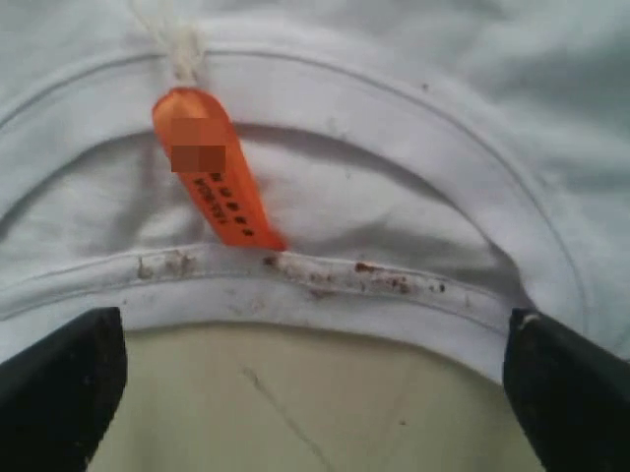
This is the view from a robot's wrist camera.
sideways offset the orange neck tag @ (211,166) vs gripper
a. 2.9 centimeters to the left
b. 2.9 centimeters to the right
a
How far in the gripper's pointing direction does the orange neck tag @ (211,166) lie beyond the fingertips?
2.4 centimeters
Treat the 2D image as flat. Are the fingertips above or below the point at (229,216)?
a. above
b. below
b
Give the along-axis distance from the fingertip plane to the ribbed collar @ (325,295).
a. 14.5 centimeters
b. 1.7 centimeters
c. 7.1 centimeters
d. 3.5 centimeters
d
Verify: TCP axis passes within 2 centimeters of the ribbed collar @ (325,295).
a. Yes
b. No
a
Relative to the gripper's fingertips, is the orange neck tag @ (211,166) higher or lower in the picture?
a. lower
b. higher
b
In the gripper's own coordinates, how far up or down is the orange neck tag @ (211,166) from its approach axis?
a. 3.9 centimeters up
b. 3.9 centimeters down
a
